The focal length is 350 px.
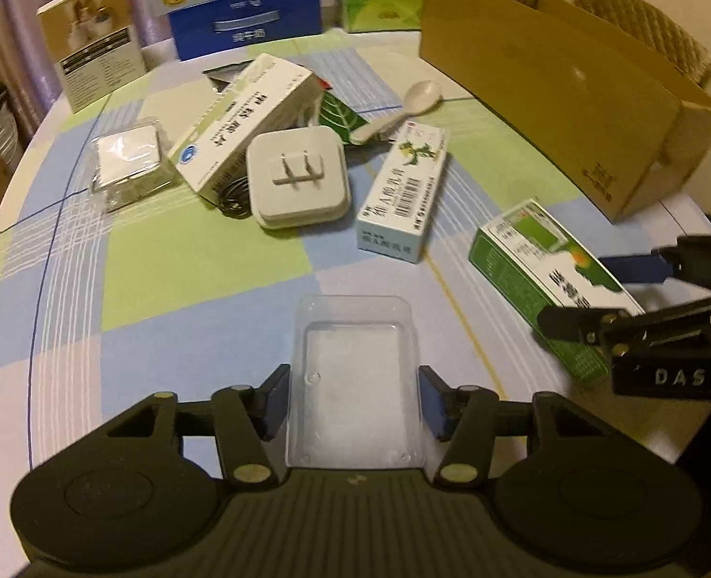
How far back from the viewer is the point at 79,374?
0.170m

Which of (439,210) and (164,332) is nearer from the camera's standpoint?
(164,332)

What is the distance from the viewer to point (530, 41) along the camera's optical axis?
0.759ft

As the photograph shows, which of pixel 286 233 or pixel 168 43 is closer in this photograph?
pixel 286 233

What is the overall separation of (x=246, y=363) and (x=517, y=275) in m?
0.157

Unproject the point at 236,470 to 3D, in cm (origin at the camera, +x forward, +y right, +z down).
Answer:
(6.1, -2.3, 3.6)

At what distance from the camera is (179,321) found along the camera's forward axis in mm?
195

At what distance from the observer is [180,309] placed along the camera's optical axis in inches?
7.84

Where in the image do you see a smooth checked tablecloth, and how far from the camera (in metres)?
[170, 259], 0.220 metres

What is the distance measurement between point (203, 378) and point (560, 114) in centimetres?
34.1

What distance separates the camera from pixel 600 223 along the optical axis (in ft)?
0.806

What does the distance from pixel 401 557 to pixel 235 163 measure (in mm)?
248

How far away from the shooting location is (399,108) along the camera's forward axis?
32.2cm

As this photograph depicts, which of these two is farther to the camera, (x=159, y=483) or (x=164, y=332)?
(x=164, y=332)

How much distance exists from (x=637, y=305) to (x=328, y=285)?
0.618ft

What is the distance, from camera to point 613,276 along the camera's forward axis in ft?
0.568

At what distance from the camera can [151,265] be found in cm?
21.6

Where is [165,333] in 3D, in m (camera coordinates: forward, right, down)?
(0.190, -0.114, 0.027)
